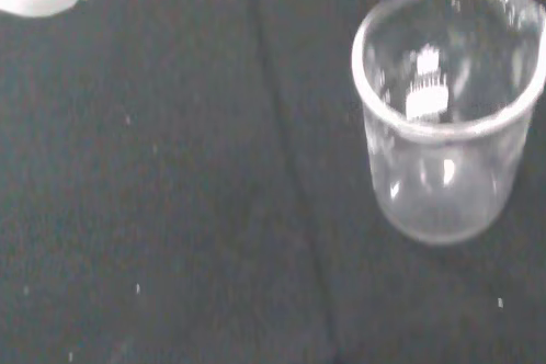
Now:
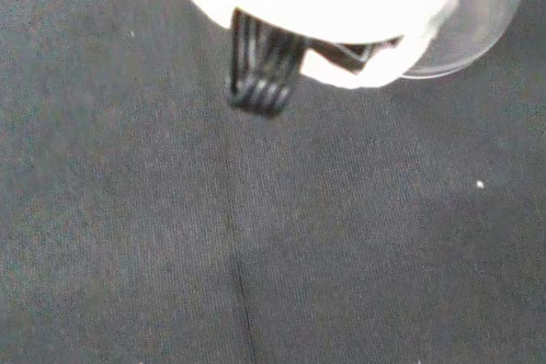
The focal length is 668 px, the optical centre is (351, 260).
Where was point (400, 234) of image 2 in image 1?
[446, 337]
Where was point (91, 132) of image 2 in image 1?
[238, 277]
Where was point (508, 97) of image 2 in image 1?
[513, 243]
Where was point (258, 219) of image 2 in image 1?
[350, 331]
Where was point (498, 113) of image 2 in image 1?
[507, 254]
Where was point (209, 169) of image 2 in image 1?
[316, 298]
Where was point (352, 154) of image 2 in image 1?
[410, 285]
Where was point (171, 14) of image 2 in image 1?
[286, 198]
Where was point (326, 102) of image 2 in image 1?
[391, 251]
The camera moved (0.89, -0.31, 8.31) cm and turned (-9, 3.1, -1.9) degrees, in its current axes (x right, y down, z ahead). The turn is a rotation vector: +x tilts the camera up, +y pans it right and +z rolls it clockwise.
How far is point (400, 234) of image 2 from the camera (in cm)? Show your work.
Match in image 1: (446, 337)
Lens distortion: small
Corrected for the turn = (446, 337) rotated by (9, -3.1, 1.9) degrees = (408, 234)
Disparity in x = 408 - 400 = 8 px, too small to triangulate
Depth ≈ 16.3 cm
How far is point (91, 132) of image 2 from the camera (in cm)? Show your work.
Match in image 1: (238, 277)
Lens distortion: small
Corrected for the turn = (238, 277) rotated by (9, -3.1, 1.9) degrees = (200, 167)
Disparity in x = 200 - 91 = 109 px
Pixels from centre = 200 - 351 = -151 px
Depth = (focal length * move right - pixels from centre * move ahead) / disparity = (668 * 0.89 - (-151) * 8.31) / 109 = (594.52 - (-1254.81)) / 109 = 1849.33 / 109 = 17.0 cm
